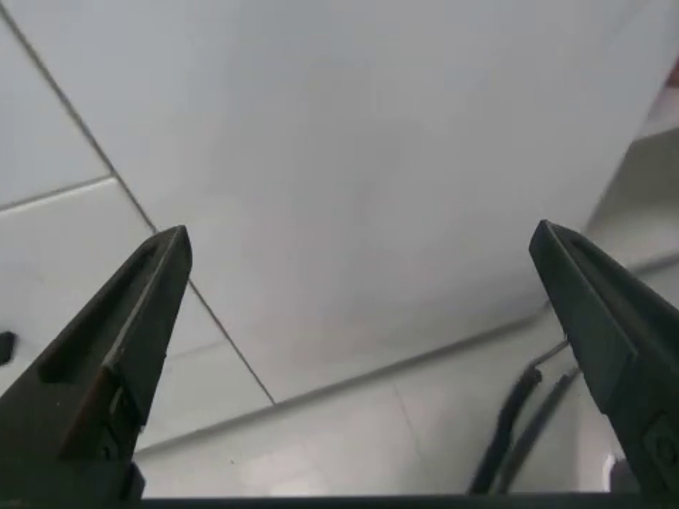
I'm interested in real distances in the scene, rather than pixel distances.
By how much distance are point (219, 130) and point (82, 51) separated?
76mm

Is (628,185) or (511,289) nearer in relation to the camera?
(511,289)

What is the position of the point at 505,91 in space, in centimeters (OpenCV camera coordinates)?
(11.0, -10.8, 31.0)

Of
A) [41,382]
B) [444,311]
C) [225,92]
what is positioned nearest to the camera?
[41,382]

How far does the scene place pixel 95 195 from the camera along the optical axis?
26.6cm

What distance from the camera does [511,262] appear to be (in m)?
0.523

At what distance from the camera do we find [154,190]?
276mm

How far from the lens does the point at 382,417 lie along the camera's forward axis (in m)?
0.713

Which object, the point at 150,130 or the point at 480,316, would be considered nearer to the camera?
the point at 150,130

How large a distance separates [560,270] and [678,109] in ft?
1.458

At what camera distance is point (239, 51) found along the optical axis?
226mm

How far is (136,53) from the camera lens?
0.211m

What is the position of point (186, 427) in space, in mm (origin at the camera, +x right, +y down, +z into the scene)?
(-202, 228, 603)

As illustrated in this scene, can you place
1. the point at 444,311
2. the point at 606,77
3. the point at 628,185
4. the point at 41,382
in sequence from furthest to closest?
the point at 628,185
the point at 444,311
the point at 606,77
the point at 41,382

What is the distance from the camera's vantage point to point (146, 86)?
0.225 m

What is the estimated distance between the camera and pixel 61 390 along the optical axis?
7.5 centimetres

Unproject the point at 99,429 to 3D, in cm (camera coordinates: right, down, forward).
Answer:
(-4.0, 2.9, 7.6)

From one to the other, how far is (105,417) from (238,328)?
36.7 cm

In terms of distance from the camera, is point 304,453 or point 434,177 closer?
point 434,177

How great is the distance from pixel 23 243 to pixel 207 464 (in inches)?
20.80

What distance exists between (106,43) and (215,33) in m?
0.048

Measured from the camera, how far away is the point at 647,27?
307 millimetres
